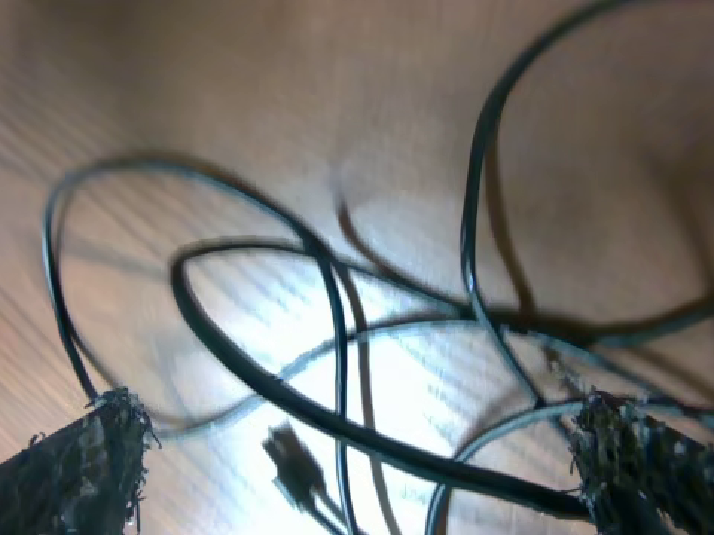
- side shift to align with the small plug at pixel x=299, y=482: left by 21 mm
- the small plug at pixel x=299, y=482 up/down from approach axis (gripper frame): down by 105 mm
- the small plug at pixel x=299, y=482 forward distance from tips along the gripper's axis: 82 mm
